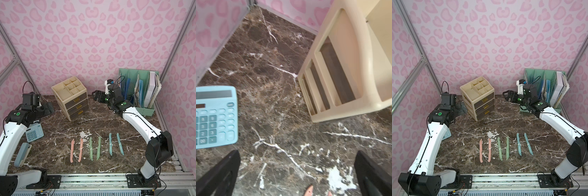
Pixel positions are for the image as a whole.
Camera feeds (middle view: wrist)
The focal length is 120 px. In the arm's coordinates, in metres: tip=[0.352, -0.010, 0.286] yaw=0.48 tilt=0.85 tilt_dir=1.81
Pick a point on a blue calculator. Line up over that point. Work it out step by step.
Blue calculator: pixel (211, 117)
Where the gripper would land: (272, 142)
Gap right in the image: about -0.162 m
Gap up in the image: about 0.061 m
Image right, in the arm's axes = (cos(yaw), sin(yaw)) = (cos(0.48), sin(0.48)) = (0.887, 0.462)
Image up, in the arm's axes = (-sin(yaw), cos(yaw)) = (-0.462, 0.887)
Move = gap right * image right + gap up * image up = -0.162 * (0.887, 0.462) + 0.061 * (-0.462, 0.887) = (-0.172, -0.021) m
New position = tip + move = (0.352, -0.010) + (-0.172, -0.021) = (0.180, -0.031) m
Distance to move = sqrt((-0.172)^2 + (-0.021)^2) = 0.173 m
Lined up before moving (within 0.02 m)? 0.173 >= 0.02, so no
